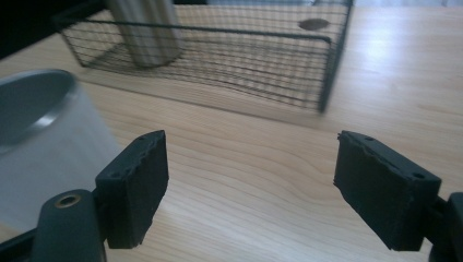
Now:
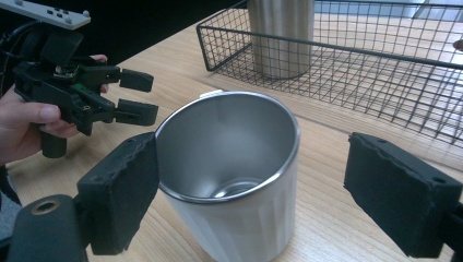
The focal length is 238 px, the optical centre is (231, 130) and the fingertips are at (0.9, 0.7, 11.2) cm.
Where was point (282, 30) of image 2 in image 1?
[142, 16]
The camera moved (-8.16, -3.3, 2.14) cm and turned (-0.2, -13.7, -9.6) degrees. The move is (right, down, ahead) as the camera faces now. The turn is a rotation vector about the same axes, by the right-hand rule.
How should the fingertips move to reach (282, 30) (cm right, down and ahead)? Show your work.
Match in image 1: (142, 16)
Lens distortion: small
Corrected for the turn = (142, 16) rotated by (0.2, 13.7, 9.6) degrees = (221, 12)
Shift in x = 221 - 282 = -61 px
Pixels from centre = 221 - 231 = -10 px
Depth = (focal length * move right - pixels from centre * move ahead) / shift = (238 * (-8.16) - (-10) * 2.14) / (-61) = (-1942.08 - (-21.4)) / (-61) = -1920.68 / (-61) = 31.5 cm
Right of the camera: about 6.8 cm
Down from the camera: about -13.4 cm
Offset = (right, down, depth) - fingertips = (6.8, -13.4, 31.5) - (0.9, 0.7, 11.2) = (5.9, -14.1, 20.3) cm
Would the fingertips close on that exact spot? no
